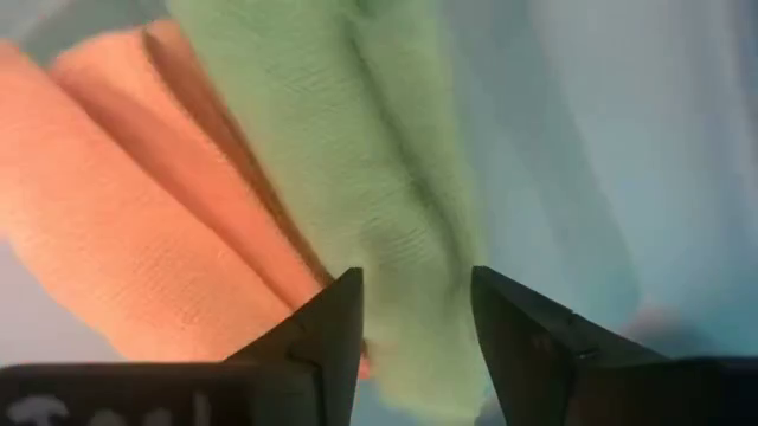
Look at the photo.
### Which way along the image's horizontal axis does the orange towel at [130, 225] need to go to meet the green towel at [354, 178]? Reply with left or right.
Right

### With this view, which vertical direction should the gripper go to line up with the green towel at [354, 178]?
Up

